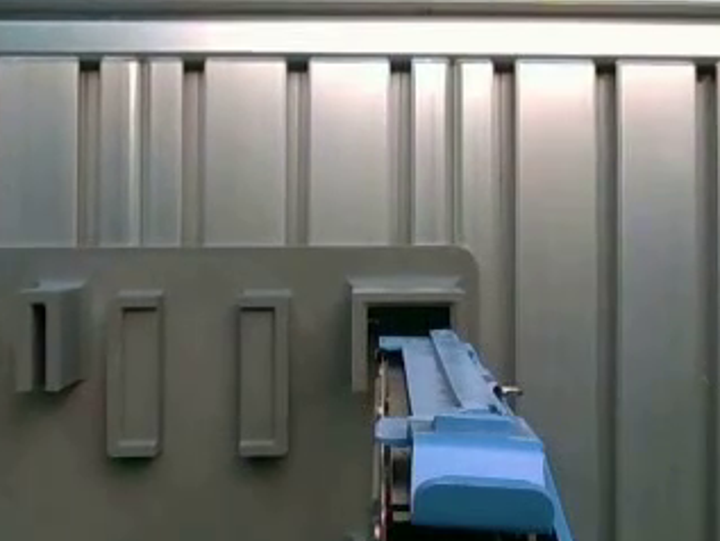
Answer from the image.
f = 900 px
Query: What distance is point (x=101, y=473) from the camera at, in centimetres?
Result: 34 centimetres
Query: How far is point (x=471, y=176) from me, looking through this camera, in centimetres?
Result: 34 centimetres
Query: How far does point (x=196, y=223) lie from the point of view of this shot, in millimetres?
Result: 345 millimetres
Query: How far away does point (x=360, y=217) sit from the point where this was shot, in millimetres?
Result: 343 millimetres
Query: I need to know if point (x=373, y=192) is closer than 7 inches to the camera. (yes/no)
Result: No
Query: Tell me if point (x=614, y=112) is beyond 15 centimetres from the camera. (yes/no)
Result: Yes
